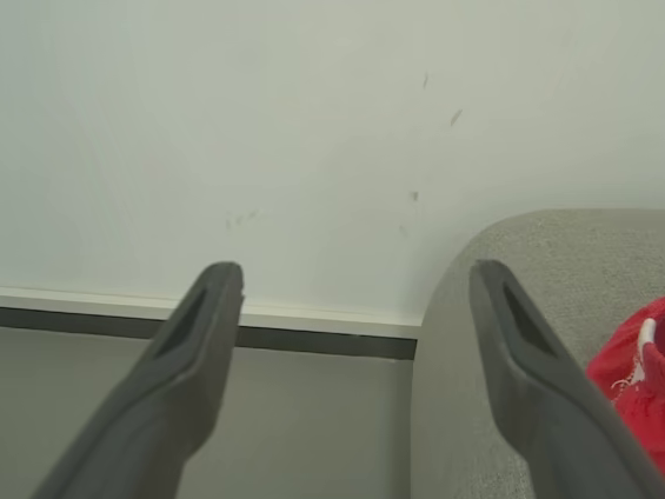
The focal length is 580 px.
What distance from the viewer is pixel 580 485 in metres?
0.064

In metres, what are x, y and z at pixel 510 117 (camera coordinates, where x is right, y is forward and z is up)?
(0.169, 0.529, 0.125)

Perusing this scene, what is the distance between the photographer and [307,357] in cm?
74.7

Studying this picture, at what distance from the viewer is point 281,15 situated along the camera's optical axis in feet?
1.678

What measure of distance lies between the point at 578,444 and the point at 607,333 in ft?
0.934

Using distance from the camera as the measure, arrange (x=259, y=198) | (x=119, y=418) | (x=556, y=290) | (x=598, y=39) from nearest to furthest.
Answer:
(x=119, y=418) → (x=556, y=290) → (x=598, y=39) → (x=259, y=198)

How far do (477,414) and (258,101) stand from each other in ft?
1.200

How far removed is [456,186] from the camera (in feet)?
1.900

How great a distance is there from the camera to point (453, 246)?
2.031ft

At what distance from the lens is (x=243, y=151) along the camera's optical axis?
23.32 inches

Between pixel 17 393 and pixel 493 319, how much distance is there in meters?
0.764

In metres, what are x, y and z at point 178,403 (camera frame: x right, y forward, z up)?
(-0.022, 0.083, -0.022)

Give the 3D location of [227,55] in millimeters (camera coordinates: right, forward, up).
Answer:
(-94, 539, 179)

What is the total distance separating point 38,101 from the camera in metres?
0.595

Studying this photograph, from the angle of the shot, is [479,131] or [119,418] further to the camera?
[479,131]

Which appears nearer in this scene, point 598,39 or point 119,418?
point 119,418

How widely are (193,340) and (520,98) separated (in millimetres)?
495

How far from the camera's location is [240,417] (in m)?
0.678

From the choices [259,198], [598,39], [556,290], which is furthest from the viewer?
[259,198]

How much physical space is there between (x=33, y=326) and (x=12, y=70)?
0.362m

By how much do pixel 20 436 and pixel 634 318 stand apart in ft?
2.184

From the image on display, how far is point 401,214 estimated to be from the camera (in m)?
0.607

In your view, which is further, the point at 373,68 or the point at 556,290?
the point at 373,68
